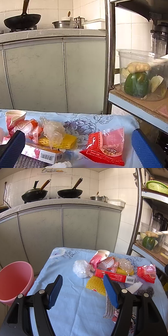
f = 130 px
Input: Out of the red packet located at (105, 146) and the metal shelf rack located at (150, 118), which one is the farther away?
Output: metal shelf rack
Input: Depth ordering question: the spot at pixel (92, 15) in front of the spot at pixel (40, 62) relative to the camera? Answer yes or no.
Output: no
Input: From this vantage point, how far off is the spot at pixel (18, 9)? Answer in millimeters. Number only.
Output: 1079
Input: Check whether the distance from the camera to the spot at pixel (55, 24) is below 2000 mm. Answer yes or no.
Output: yes
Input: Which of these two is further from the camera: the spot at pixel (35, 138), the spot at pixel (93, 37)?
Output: spot at pixel (93, 37)
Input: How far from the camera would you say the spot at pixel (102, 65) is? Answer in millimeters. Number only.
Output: 1103
